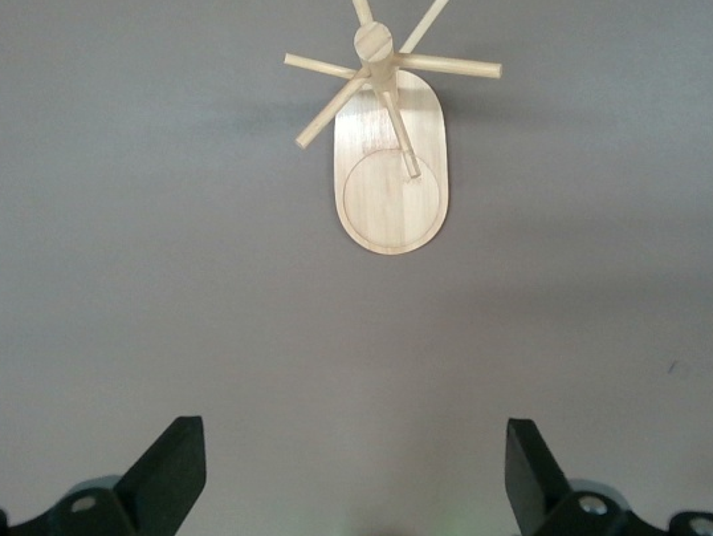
Please report the distance between the lens and the rack located at (391, 169). Answer: 61.3 centimeters
What distance is the spot at (90, 410) from the camera at? Answer: 72.4 centimeters
Estimate the real-world distance between the rack located at (391, 169) and the spot at (85, 101). Answer: 38.4 centimeters
How far is the spot at (90, 388) from the spot at (479, 361)? Answer: 52.2 centimeters
Please tell me the depth of the spot at (90, 388) as seen from the camera. Answer: 71.7 centimeters
Depth of the spot at (646, 507) from the viewer? Answer: 68.1 centimeters
Has the spot at (479, 361) got more than 28 centimeters of space between it and the camera? True or false? Answer: true
